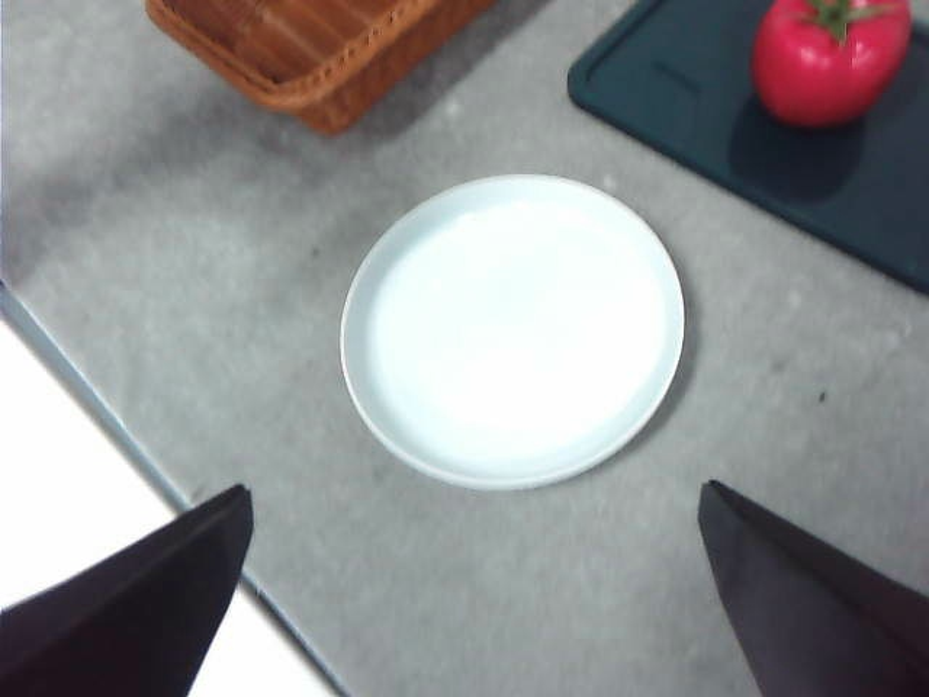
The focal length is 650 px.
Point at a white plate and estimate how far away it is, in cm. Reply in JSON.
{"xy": [514, 315], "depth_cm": 37.0}
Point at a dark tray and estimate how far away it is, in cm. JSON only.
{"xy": [665, 76], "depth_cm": 42.3}
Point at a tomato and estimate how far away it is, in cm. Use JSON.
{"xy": [828, 57], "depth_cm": 33.5}
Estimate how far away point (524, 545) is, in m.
0.320
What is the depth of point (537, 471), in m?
0.326
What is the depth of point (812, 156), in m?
0.378
